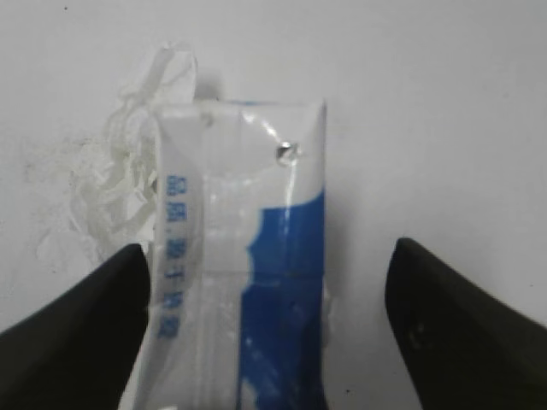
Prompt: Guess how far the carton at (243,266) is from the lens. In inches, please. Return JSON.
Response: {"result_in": 3.0}

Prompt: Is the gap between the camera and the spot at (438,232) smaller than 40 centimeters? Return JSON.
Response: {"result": true}

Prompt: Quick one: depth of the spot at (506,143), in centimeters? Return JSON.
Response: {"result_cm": 18.1}

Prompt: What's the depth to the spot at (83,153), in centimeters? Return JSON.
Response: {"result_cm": 17.3}

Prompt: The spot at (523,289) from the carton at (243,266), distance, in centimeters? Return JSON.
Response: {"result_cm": 14.8}

